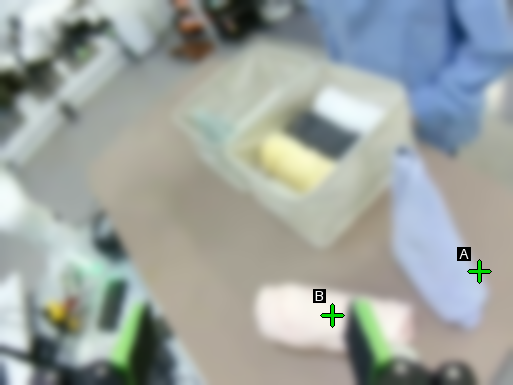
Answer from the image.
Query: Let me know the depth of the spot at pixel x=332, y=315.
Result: 448 mm
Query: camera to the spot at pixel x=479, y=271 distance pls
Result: 462 mm
